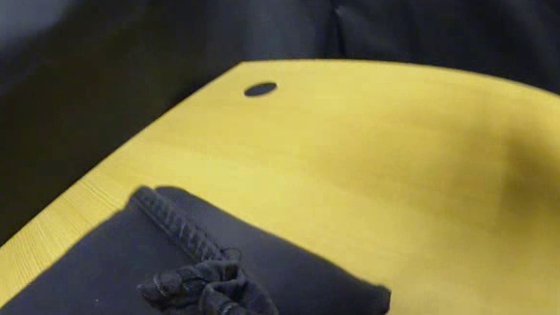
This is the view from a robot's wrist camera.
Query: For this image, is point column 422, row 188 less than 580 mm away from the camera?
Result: Yes.
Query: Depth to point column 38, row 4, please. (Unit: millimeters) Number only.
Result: 219
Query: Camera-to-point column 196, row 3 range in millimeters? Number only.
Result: 420
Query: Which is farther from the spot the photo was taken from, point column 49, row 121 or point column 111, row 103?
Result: point column 111, row 103
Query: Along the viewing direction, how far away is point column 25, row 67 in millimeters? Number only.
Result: 228
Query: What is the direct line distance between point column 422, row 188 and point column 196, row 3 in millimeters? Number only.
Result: 419
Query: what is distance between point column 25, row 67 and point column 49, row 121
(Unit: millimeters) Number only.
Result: 78
